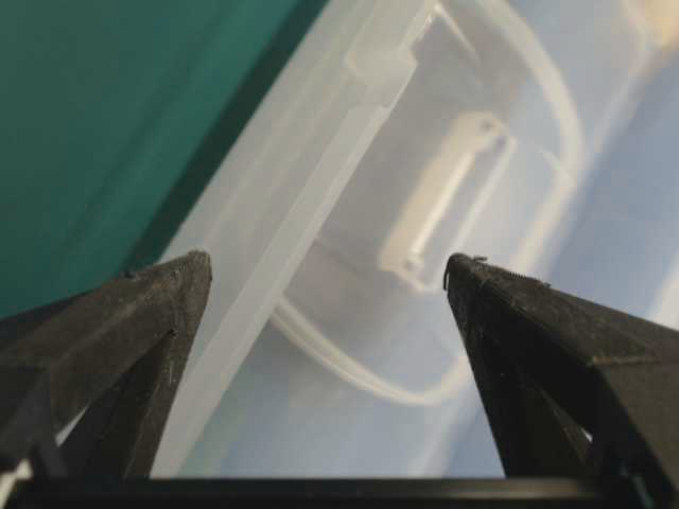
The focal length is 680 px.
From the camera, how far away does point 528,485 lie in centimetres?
8.4

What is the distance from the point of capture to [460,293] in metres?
0.16

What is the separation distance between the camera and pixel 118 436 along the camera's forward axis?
5.02 inches

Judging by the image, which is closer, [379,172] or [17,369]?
[17,369]

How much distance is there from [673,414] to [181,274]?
0.10 m

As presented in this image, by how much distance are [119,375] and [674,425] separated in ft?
0.28

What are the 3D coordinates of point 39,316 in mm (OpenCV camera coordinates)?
(-49, 11, 115)

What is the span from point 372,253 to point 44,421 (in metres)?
0.22

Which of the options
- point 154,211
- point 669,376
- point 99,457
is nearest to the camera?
point 669,376

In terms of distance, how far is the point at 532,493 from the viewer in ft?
0.27

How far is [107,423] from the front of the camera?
0.13 m

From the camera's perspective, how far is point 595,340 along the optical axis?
10.2 cm

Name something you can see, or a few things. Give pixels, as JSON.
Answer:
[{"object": "box lid", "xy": [350, 203]}]

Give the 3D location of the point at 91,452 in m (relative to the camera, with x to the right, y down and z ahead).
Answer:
(-0.044, 0.038, 0.125)

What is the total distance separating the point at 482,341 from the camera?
5.75 inches

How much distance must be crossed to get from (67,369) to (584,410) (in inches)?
2.91

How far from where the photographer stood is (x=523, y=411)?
0.13 metres

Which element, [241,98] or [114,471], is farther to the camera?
[241,98]
